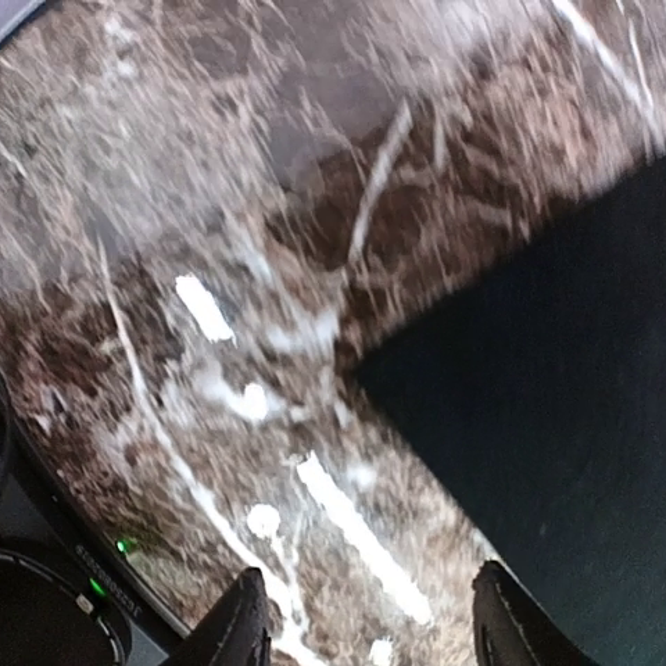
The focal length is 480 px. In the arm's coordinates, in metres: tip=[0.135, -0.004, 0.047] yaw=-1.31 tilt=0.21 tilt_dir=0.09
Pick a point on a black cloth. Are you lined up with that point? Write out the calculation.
Black cloth: pixel (609, 398)
Where the gripper would land: (366, 494)
Gap right in the image ~ 0.071 m
Gap up in the image ~ 0.027 m
Image right, in the arm's axes = (cos(yaw), sin(yaw)) = (cos(-1.31), sin(-1.31)) = (0.258, -0.966)
Image up, in the arm's axes = (-sin(yaw), cos(yaw)) = (0.966, 0.258)
Move = gap right * image right + gap up * image up = 0.071 * (0.258, -0.966) + 0.027 * (0.966, 0.258) = (0.044, -0.062) m
Target = tip + move = (0.135, -0.004) + (0.044, -0.062) = (0.179, -0.066) m
Distance to move = sqrt(0.044**2 + (-0.062)**2) = 0.076 m
Lined up (within 0.02 m)? 0.076 >= 0.02, so no
